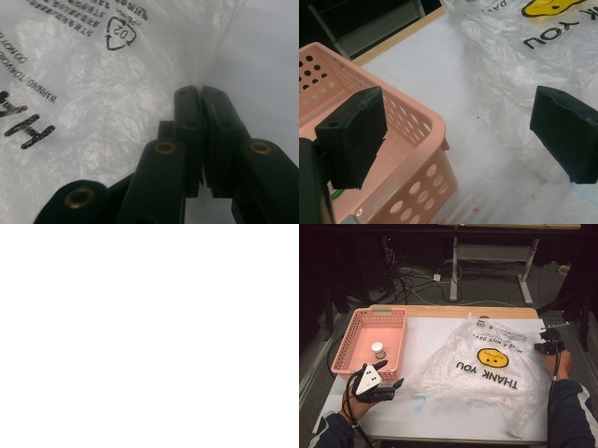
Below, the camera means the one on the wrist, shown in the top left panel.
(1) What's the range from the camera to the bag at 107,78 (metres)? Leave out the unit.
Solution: 0.115
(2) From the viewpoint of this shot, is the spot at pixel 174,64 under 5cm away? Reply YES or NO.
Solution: NO
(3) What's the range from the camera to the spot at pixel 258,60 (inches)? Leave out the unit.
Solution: 5.0
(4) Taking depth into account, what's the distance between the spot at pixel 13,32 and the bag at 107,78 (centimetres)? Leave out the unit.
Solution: 5.9
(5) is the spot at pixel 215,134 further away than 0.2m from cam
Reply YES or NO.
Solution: NO
